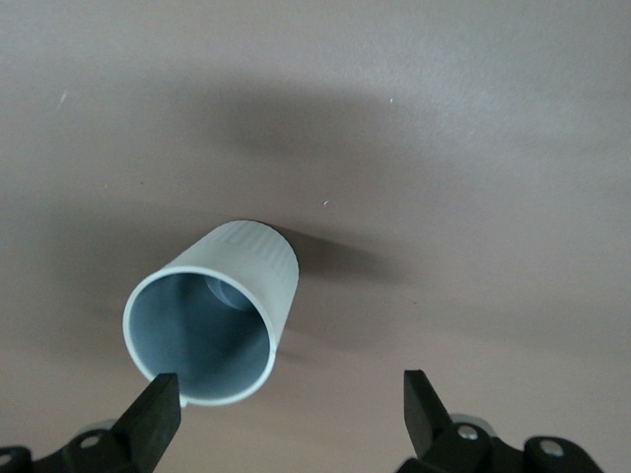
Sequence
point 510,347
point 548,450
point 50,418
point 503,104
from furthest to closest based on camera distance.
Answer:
point 50,418, point 510,347, point 503,104, point 548,450

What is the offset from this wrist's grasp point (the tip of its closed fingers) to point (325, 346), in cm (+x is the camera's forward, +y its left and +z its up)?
(13.5, -1.7, -2.5)

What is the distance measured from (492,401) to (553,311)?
0.285 ft

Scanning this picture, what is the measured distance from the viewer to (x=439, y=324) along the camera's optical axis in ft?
0.92

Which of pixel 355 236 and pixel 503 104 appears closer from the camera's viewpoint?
pixel 503 104

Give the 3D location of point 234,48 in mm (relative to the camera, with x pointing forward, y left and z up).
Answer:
(237, 52, 118)

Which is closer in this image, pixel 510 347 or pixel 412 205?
pixel 412 205

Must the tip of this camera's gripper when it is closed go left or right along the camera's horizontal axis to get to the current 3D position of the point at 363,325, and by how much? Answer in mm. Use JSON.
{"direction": "right", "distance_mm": 45}

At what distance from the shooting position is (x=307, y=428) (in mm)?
328

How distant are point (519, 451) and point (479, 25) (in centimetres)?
21.7

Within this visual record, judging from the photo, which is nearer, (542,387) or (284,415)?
(542,387)

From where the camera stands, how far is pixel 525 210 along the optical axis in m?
0.25

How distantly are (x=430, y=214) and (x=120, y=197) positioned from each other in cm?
22.2

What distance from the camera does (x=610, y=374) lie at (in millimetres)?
276

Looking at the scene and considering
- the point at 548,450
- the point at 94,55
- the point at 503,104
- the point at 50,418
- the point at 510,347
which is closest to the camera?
the point at 548,450

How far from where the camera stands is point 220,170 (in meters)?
0.26

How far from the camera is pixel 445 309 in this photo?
276 mm

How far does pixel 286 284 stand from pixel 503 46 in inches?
7.46

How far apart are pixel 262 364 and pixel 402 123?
16.7cm

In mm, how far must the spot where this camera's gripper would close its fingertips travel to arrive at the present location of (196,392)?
75

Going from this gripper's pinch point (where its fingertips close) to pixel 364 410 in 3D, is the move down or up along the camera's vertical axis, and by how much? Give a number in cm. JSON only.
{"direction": "down", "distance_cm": 8.3}

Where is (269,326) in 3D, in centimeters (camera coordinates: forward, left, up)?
(19.4, 2.5, -4.5)

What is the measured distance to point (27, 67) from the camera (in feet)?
0.84

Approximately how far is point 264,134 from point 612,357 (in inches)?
11.49

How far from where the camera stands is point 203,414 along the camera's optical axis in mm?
337

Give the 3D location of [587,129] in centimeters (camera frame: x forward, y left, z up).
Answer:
(22.7, -16.2, 6.5)

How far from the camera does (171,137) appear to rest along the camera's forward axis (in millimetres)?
260
